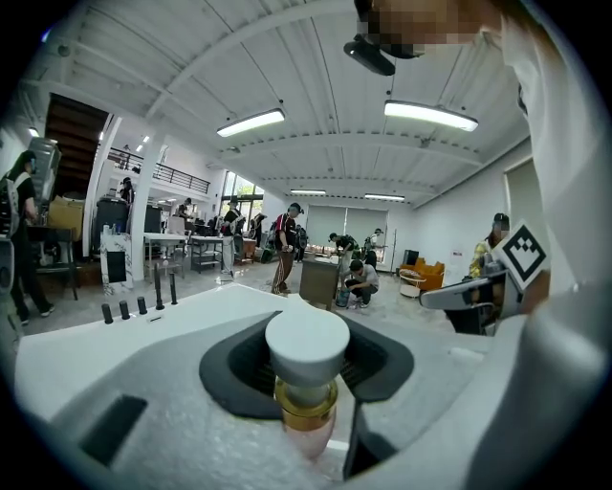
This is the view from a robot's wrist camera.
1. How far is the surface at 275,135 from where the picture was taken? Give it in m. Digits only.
2.26
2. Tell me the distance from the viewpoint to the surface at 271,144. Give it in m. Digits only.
2.40
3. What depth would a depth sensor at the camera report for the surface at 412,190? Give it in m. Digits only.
3.38
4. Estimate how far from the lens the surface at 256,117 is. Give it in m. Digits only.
1.46
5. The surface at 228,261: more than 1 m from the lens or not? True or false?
true
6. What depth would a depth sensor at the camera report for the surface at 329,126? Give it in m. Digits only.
1.93
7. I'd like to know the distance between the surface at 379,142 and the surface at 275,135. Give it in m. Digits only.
1.80
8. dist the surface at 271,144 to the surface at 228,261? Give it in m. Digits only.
2.55
